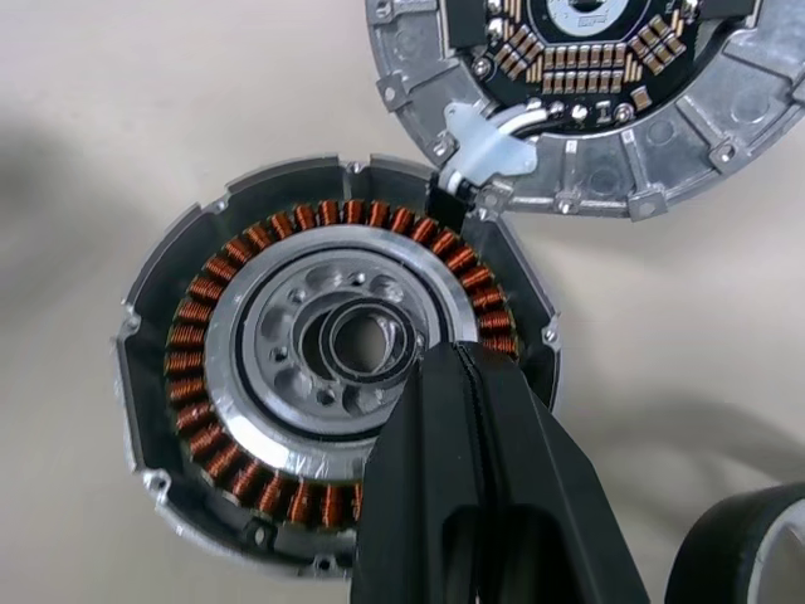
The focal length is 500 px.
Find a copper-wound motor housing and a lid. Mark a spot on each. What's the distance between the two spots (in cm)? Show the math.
Copper-wound motor housing: at (255, 506), depth ≈ 9.5 cm
Lid: at (591, 107), depth ≈ 10.6 cm
Offset in the image plane ≈ 10.6 cm
Depth offset = 10.6 - 9.5 = 1.1 cm
Total distance = √(offset in the image plane² + depth offset²) = √(10.6² + 1.1²) = 10.7 cm
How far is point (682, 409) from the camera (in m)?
0.127
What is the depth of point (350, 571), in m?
0.086
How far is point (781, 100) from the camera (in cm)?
9.1
